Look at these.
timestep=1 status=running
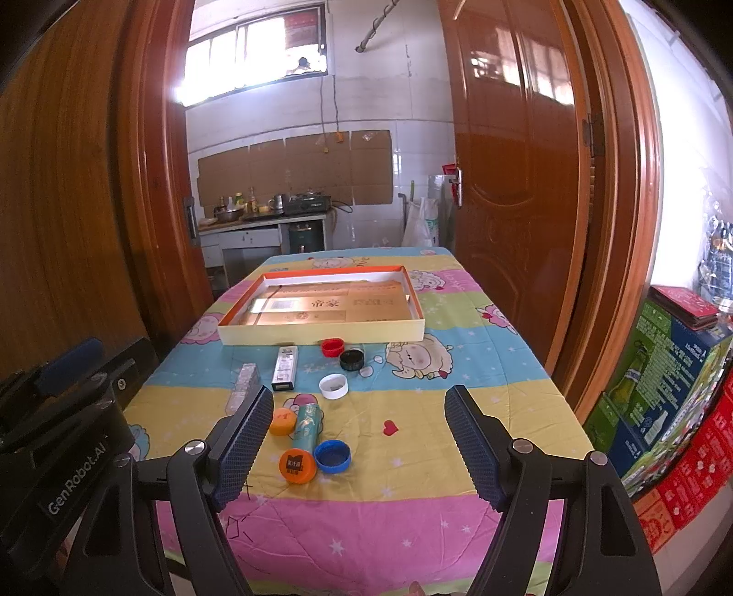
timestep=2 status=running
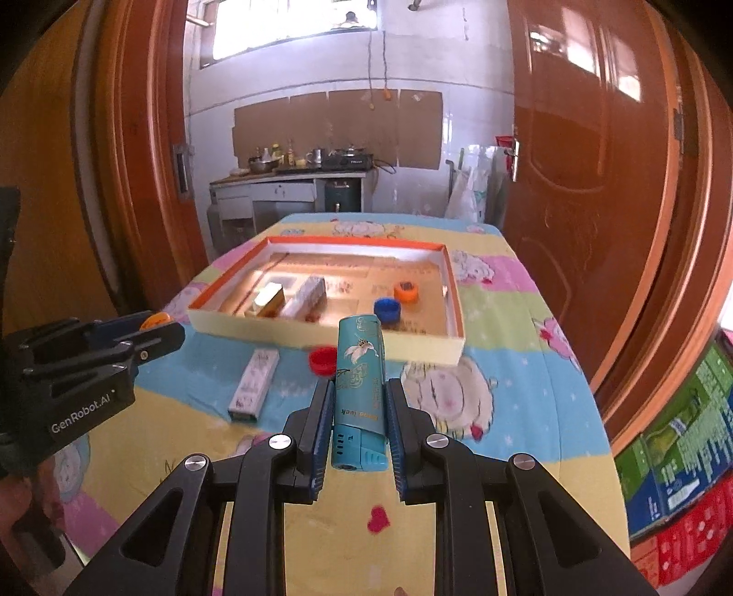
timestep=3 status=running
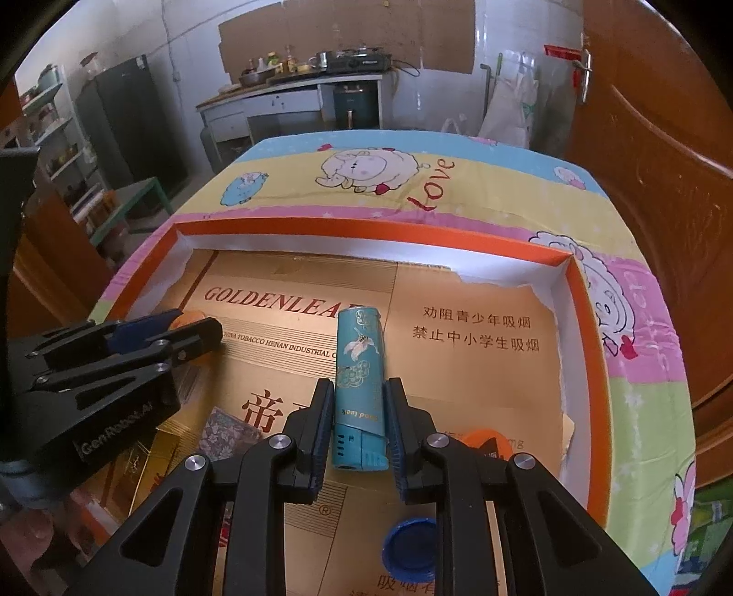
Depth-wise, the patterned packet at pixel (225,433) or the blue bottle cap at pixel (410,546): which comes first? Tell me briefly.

The blue bottle cap, by the look of it.

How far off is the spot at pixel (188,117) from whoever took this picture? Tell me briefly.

Estimated at 1727 mm.

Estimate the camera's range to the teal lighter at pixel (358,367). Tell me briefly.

The teal lighter at pixel (358,367) sits about 123 mm away.

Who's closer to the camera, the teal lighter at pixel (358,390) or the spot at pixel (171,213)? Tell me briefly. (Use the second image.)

The teal lighter at pixel (358,390) is nearer the lens.

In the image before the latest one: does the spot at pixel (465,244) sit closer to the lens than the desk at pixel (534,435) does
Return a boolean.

false

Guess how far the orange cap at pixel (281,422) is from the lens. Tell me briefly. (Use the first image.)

249 mm from the camera.

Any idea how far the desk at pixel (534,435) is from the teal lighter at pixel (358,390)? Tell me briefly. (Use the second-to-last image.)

I'd say 172 mm.

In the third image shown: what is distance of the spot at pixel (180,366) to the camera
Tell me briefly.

The depth is 144 mm.

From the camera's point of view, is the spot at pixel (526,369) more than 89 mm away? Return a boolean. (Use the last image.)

true

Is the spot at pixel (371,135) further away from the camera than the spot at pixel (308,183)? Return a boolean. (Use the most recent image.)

true

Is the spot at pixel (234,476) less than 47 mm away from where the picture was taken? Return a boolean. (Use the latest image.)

false

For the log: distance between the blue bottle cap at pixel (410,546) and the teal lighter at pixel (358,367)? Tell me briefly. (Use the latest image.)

The distance is about 81 mm.

